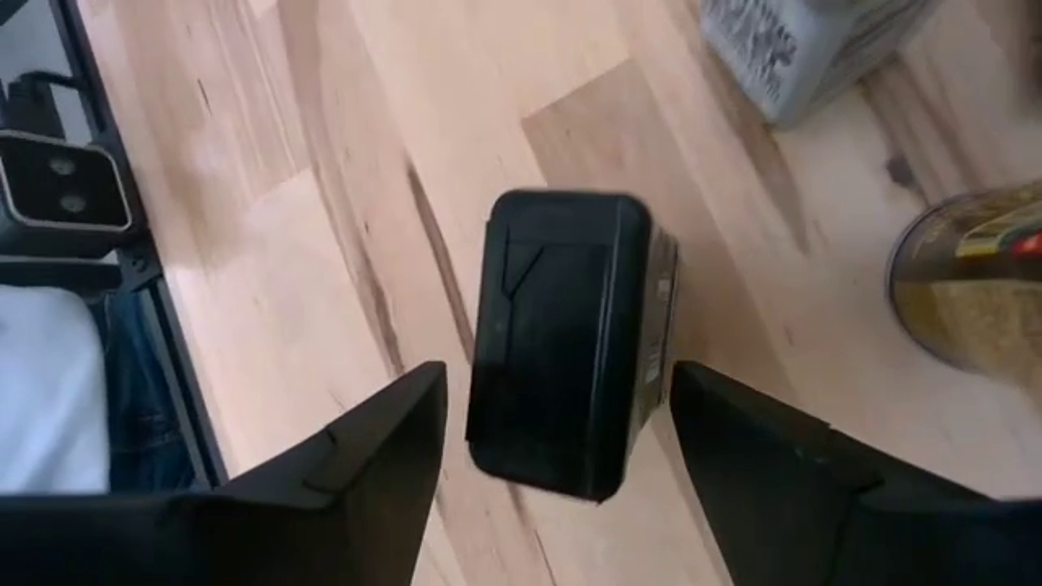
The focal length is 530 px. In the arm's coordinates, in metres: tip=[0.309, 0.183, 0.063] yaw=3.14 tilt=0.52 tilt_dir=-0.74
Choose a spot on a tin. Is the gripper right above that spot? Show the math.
Tin: at (554, 341)
Going straight down, the gripper lands at: (569, 383)
Gap right in the picture: about 0.003 m
Gap up in the picture: about 0.010 m
Picture right, in the arm's axes = (cos(yaw), sin(yaw)) = (cos(3.14), sin(3.14)) = (-1.000, 0.002)
Picture up, in the arm's axes = (-sin(yaw), cos(yaw)) = (-0.002, -1.000)
Move = gap right * picture right + gap up * picture up = 0.003 * (-1.000, 0.002) + 0.010 * (-0.002, -1.000) = (-0.003, -0.010) m
Goal = tip + move = (0.309, 0.183) + (-0.003, -0.010) = (0.306, 0.173) m
Distance to move = sqrt((-0.003)^2 + (-0.010)^2) = 0.010 m
Lined up (within 0.02 m)? 0.010 < 0.02, so yes
